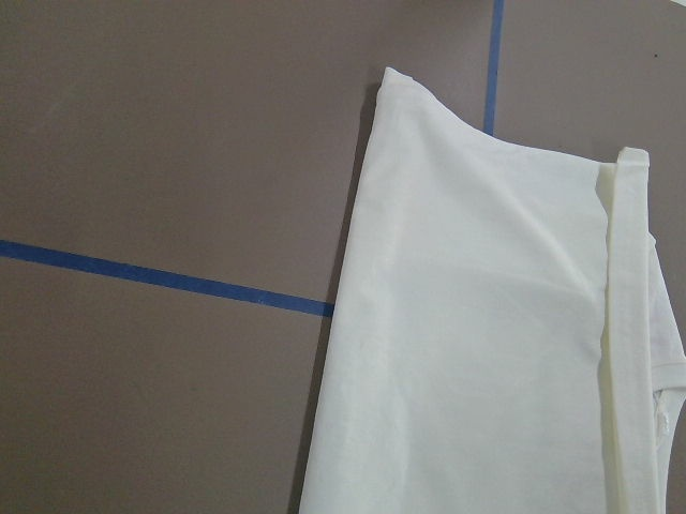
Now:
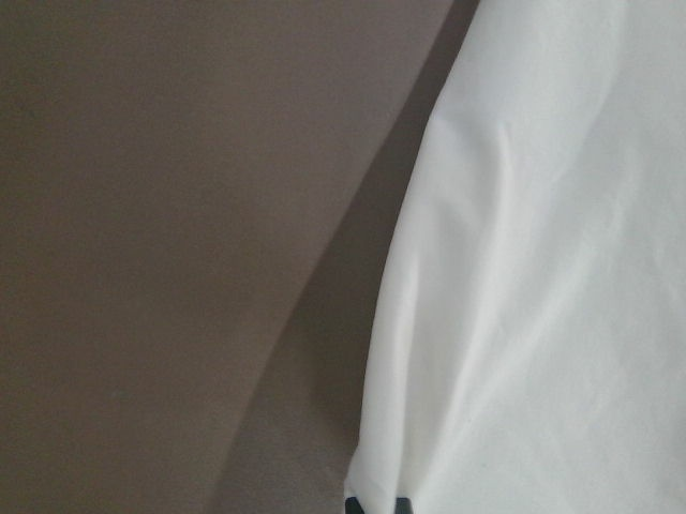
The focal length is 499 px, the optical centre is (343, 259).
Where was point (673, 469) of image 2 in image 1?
out of view
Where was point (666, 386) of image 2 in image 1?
out of view
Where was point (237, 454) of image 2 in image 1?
out of view
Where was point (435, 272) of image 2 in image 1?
out of view
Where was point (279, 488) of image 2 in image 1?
out of view
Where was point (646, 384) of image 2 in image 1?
out of view
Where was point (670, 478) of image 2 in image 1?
out of view
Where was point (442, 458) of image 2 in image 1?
out of view
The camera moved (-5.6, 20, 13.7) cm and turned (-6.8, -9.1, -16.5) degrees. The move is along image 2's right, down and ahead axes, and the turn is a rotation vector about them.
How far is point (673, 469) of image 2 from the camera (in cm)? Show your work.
Match in image 1: out of view, so can't triangulate
Depth ≈ 21.8 cm
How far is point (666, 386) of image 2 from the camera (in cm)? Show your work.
Match in image 1: out of view, so can't triangulate
Depth ≈ 21.9 cm
